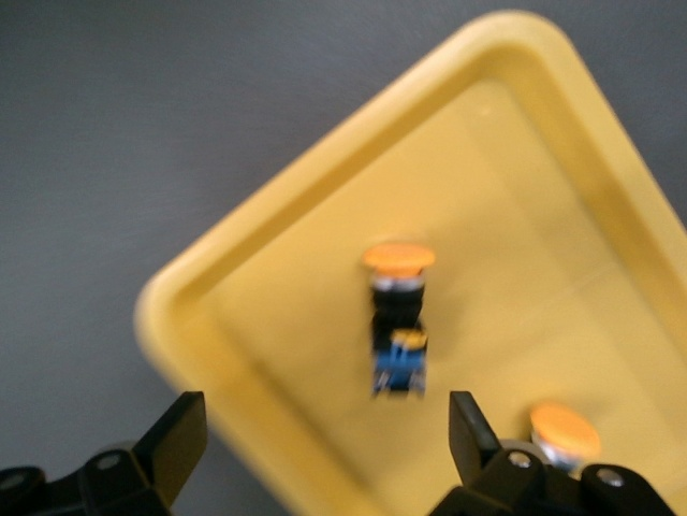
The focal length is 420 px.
range to the tray at (x=269, y=324): 10.0 inches.
distance camera to point (x=167, y=71): 8.9 inches.
point (x=154, y=320) vs point (x=613, y=421) farther: Point (x=613, y=421).
range to point (x=469, y=262): 9.5 inches.
closer to camera (point (x=279, y=218) vs point (x=100, y=403)): Point (x=279, y=218).
point (x=174, y=169) range from camera: 9.4 inches.
